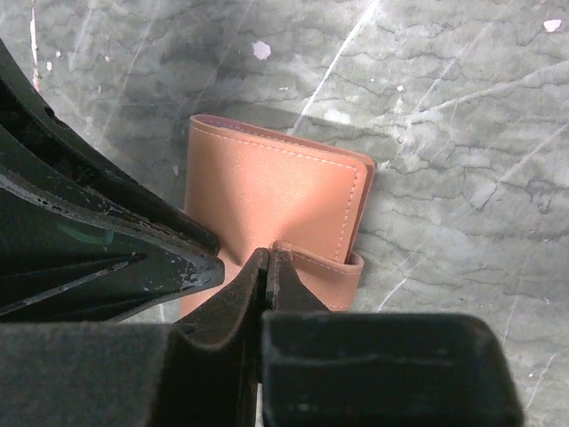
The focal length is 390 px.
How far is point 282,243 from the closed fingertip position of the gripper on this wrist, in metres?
0.010

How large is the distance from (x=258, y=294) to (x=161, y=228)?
5.3cm

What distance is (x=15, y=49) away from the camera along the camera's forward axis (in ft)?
0.627

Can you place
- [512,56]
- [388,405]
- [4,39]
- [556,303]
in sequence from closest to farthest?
[388,405]
[512,56]
[556,303]
[4,39]

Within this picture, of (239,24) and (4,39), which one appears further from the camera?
(4,39)

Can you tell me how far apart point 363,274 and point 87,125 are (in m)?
0.152

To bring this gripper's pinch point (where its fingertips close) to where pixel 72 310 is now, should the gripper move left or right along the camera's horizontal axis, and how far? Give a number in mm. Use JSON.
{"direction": "left", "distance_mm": 69}

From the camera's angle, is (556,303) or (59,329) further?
(556,303)

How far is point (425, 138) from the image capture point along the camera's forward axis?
0.142 meters

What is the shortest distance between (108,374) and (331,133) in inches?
5.27

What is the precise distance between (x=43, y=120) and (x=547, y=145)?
0.168 metres

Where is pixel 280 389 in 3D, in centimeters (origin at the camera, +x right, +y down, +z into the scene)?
(0.0, 1.4, 3.0)

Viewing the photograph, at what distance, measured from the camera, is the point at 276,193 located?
0.149m

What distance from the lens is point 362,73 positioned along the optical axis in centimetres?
14.1

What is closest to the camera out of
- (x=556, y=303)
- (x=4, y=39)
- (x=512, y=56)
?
(x=512, y=56)

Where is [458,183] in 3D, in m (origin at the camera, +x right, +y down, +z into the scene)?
(0.065, -0.011, 0.143)

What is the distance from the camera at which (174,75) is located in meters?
0.167

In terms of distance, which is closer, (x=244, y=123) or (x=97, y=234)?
(x=97, y=234)

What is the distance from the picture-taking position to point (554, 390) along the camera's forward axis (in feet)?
0.519

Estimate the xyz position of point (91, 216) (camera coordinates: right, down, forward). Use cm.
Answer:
(-5.7, 0.1, 11.4)

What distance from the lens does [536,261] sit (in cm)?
14.3

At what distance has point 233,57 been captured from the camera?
15.6 centimetres

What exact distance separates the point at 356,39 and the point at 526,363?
147mm

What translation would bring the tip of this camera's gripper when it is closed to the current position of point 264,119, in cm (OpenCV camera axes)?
(-0.4, -5.7, 1.1)

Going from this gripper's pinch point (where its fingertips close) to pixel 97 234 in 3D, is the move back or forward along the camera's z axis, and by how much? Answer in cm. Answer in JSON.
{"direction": "back", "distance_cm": 2.5}

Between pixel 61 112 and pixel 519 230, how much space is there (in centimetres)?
21.5

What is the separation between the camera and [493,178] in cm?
13.9
